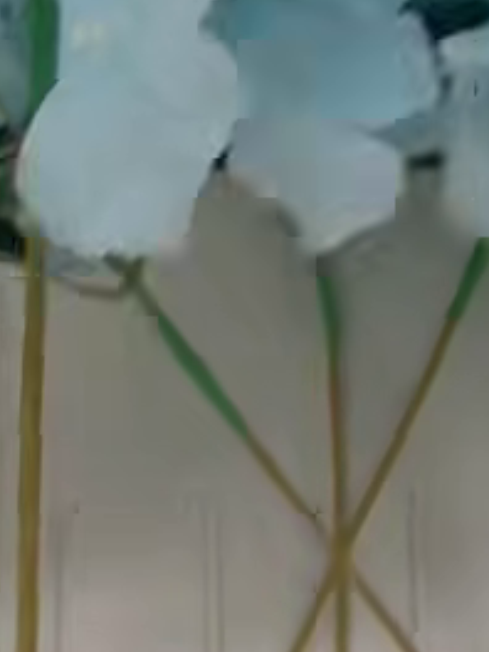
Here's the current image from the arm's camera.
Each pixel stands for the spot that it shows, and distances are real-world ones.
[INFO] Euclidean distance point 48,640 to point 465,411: 14.4 centimetres.
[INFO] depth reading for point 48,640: 30.8 centimetres.
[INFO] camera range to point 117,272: 30.6 centimetres.
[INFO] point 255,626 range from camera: 29.1 centimetres.
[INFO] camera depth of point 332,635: 28.5 centimetres.
